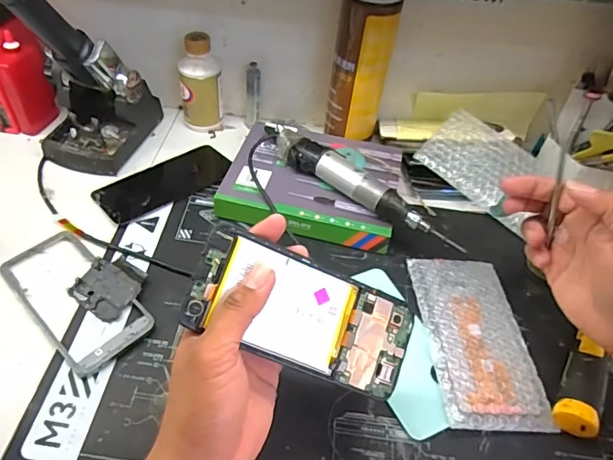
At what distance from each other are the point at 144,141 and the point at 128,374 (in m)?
0.324

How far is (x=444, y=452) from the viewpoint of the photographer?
375mm

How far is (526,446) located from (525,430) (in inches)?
0.46

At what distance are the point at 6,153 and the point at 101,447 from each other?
403mm

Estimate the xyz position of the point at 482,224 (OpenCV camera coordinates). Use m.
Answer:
(0.200, -0.006, 0.551)

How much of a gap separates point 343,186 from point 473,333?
0.192 metres

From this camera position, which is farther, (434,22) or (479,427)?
(434,22)

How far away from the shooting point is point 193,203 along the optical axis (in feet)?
1.752

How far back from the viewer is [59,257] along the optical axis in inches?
18.54

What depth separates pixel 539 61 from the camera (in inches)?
22.38

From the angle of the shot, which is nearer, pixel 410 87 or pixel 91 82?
pixel 91 82

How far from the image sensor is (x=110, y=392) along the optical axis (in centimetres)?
38.1

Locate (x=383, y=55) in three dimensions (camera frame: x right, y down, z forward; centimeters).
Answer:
(8.5, -19.4, 53.5)

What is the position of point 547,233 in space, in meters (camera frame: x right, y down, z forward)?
(0.204, 0.003, 0.414)

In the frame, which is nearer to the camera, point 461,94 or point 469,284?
point 469,284

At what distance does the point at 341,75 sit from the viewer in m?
0.556

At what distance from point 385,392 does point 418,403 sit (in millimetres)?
76

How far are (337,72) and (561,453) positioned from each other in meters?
0.433

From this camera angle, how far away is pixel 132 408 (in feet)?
1.229

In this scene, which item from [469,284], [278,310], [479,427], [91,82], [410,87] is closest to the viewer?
[278,310]

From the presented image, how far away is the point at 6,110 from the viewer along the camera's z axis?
0.571 meters

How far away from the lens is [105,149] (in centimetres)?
58.4

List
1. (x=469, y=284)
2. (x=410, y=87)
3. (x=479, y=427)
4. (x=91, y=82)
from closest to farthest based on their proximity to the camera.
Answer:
(x=479, y=427), (x=469, y=284), (x=91, y=82), (x=410, y=87)
